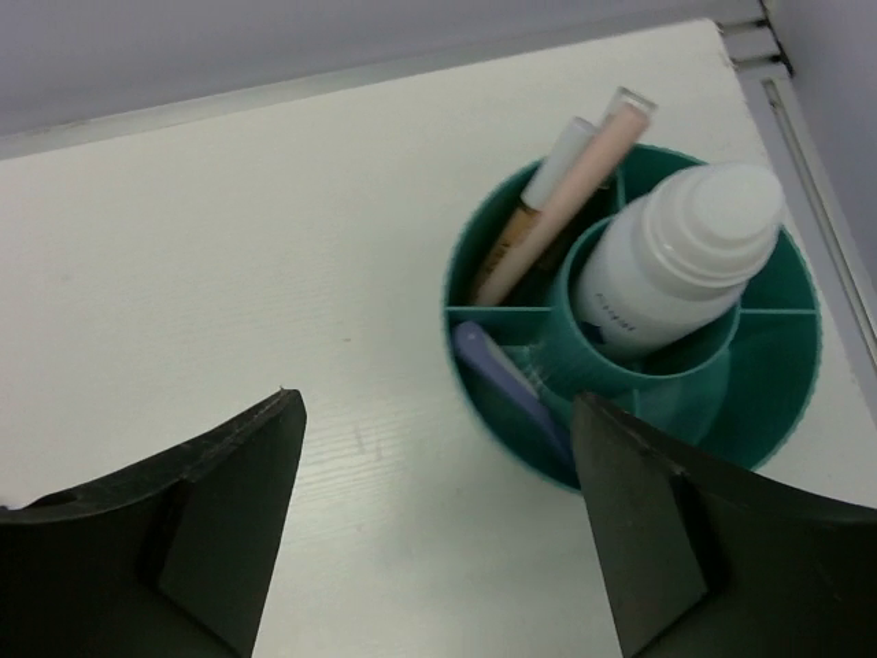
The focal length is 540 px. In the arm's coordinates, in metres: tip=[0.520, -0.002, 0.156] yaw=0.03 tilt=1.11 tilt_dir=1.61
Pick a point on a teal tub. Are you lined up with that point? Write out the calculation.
Teal tub: pixel (768, 411)
Spot straight below the gripper: (444, 436)
Offset right in the picture ≈ 0.134 m
Offset up in the picture ≈ 0.004 m
Picture right, in the arm's axes = (cos(yaw), sin(yaw)) = (cos(0.03), sin(0.03)) = (1.000, 0.030)
Picture up, in the arm's axes = (-sin(yaw), cos(yaw)) = (-0.030, 1.000)
Move = offset right × picture right + offset up × picture up = 0.134 × (1.000, 0.030) + 0.004 × (-0.030, 1.000) = (0.134, 0.008) m
Target = tip + move = (0.520, -0.002) + (0.134, 0.008) = (0.654, 0.006) m
Length of the move = √(0.134² + 0.008²) = 0.134 m
Lined up (within 0.02 m)? 0.134 ≥ 0.02, so no
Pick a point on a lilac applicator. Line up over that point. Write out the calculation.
Lilac applicator: pixel (507, 384)
Spot straight below the gripper: (444, 436)
Offset right in the picture ≈ 0.029 m
Offset up in the picture ≈ 0.017 m
Picture right, in the arm's axes = (cos(yaw), sin(yaw)) = (cos(0.03), sin(0.03)) = (1.000, 0.030)
Picture up, in the arm's axes = (-sin(yaw), cos(yaw)) = (-0.030, 1.000)
Move = offset right × picture right + offset up × picture up = 0.029 × (1.000, 0.030) + 0.017 × (-0.030, 1.000) = (0.028, 0.018) m
Target = tip + move = (0.520, -0.002) + (0.028, 0.018) = (0.548, 0.016) m
Length of the move = √(0.028² + 0.018²) = 0.033 m
Lined up to begin with (within 0.02 m)? 0.033 ≥ 0.02, so no
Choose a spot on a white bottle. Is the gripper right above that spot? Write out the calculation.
White bottle: pixel (678, 261)
Spot straight below the gripper: (444, 436)
Offset right in the picture ≈ 0.063 m
Offset up in the picture ≈ 0.032 m
Picture right, in the arm's axes = (cos(yaw), sin(yaw)) = (cos(0.03), sin(0.03)) = (1.000, 0.030)
Picture up, in the arm's axes = (-sin(yaw), cos(yaw)) = (-0.030, 1.000)
Move = offset right × picture right + offset up × picture up = 0.063 × (1.000, 0.030) + 0.032 × (-0.030, 1.000) = (0.062, 0.034) m
Target = tip + move = (0.520, -0.002) + (0.062, 0.034) = (0.582, 0.032) m
Length of the move = √(0.062² + 0.034²) = 0.071 m
Lined up (within 0.02 m)? 0.071 ≥ 0.02, so no
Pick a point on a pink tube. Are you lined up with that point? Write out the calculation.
Pink tube: pixel (569, 192)
Spot straight below the gripper: (444, 436)
Offset right in the picture ≈ 0.053 m
Offset up in the picture ≈ 0.088 m
Picture right, in the arm's axes = (cos(yaw), sin(yaw)) = (cos(0.03), sin(0.03)) = (1.000, 0.030)
Picture up, in the arm's axes = (-sin(yaw), cos(yaw)) = (-0.030, 1.000)
Move = offset right × picture right + offset up × picture up = 0.053 × (1.000, 0.030) + 0.088 × (-0.030, 1.000) = (0.050, 0.090) m
Target = tip + move = (0.520, -0.002) + (0.050, 0.090) = (0.570, 0.088) m
Length of the move = √(0.050² + 0.090²) = 0.103 m
Lined up (within 0.02 m)? 0.103 ≥ 0.02, so no
